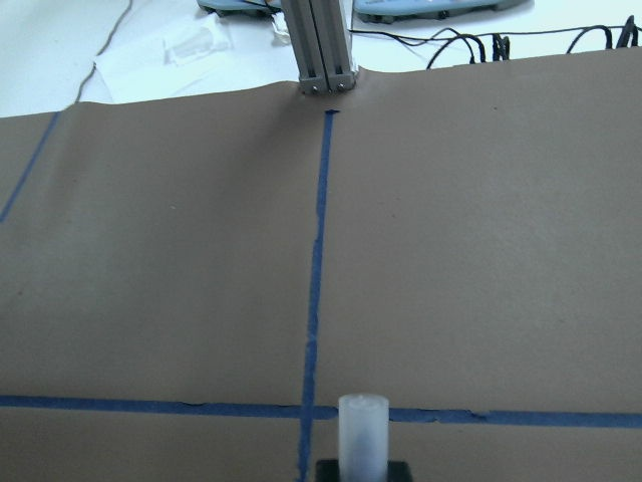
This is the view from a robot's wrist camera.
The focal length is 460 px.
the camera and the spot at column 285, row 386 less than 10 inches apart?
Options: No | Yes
No
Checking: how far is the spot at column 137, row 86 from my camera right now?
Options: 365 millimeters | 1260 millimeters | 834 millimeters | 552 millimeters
834 millimeters
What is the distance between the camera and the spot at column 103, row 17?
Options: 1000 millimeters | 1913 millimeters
1000 millimeters
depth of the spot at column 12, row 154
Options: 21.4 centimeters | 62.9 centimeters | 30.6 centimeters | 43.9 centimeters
62.9 centimeters
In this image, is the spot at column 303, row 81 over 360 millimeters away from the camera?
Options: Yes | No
Yes
